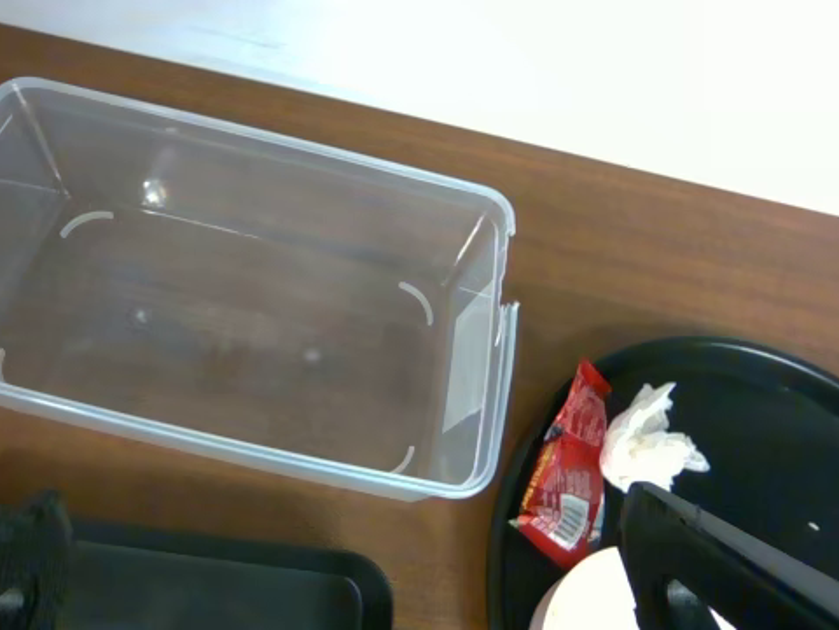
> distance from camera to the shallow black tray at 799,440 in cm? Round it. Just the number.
40
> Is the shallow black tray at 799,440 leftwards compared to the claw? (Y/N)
N
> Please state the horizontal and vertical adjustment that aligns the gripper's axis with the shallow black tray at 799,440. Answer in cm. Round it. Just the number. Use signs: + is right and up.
(32, -18)
